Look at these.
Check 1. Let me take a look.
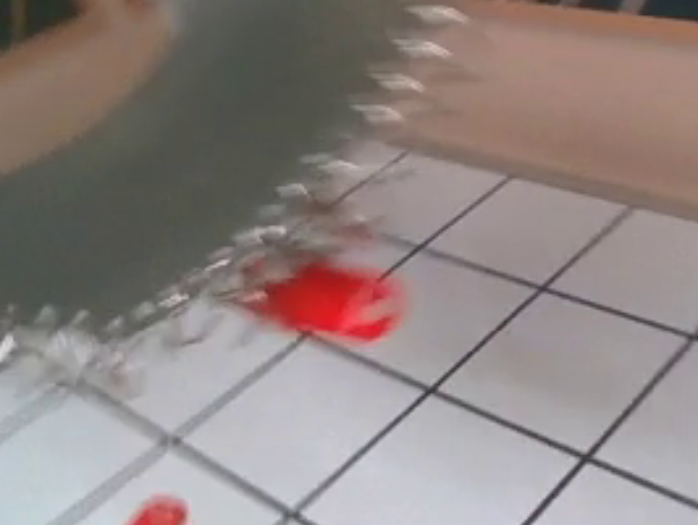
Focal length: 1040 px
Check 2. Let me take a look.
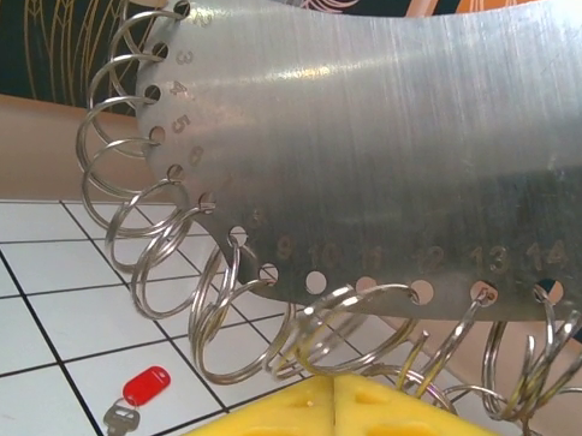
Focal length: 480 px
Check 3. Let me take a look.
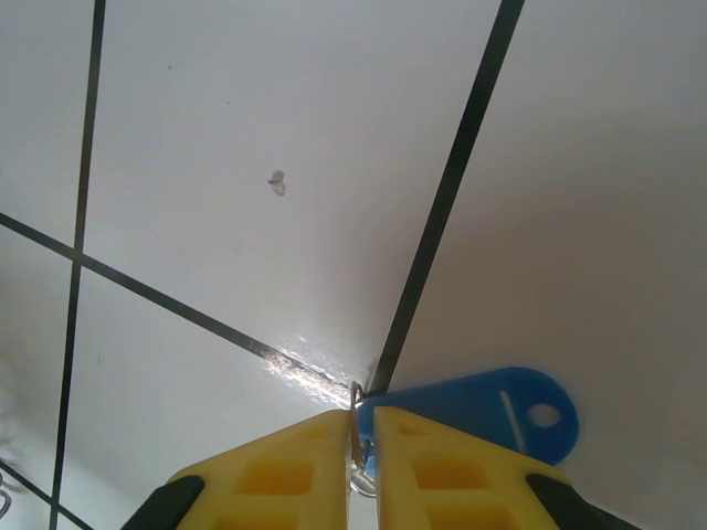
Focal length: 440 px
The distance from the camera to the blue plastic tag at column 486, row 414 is 9.2cm.
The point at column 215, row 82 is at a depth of 10.3cm.
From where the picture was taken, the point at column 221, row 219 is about 10.9cm away.
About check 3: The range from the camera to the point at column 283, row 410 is 11.4cm.
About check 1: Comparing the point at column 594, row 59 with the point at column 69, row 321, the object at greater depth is the point at column 594, row 59.
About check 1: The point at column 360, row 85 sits 24.7cm from the camera.
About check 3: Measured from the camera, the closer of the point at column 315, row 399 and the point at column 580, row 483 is the point at column 580, row 483.
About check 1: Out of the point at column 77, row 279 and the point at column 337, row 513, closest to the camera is the point at column 77, row 279.
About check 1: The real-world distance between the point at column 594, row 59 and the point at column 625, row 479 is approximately 30.6cm.
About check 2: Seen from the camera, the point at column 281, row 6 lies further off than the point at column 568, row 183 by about 2.1cm.
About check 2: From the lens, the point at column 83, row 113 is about 70.8cm away.
